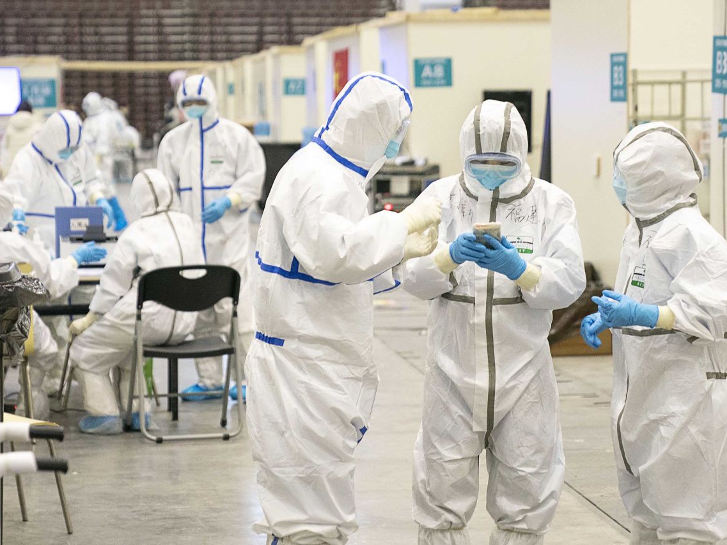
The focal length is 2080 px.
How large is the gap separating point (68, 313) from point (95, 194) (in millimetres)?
3488

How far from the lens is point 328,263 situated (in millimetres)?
4875

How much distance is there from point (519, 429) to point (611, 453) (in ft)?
11.4

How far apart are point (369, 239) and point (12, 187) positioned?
706cm

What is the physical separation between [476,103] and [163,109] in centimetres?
3540

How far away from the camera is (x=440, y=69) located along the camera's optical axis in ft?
69.5

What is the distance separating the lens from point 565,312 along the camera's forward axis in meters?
12.7

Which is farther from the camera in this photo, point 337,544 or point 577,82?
point 577,82

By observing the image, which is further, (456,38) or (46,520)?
(456,38)

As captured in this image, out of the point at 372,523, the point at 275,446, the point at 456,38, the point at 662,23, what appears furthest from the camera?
the point at 456,38

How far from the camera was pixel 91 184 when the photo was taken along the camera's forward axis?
13637 millimetres

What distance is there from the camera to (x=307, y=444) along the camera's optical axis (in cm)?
514

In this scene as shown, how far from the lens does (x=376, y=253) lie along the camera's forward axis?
489 cm

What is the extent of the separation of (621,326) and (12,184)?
268 inches

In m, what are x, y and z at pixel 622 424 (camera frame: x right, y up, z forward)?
(0.71, -0.41, 5.66)

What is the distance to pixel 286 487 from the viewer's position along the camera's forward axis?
5.19 metres

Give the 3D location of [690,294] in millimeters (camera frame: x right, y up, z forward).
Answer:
(830, -55, 5287)

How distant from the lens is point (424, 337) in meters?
14.3

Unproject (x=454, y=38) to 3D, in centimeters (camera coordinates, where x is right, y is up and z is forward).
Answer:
(93, 239, 2116)

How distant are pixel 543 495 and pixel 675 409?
430 millimetres

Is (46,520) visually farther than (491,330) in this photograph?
Yes

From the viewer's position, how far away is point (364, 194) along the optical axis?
210 inches

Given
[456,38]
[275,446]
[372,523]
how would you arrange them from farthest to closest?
[456,38]
[372,523]
[275,446]
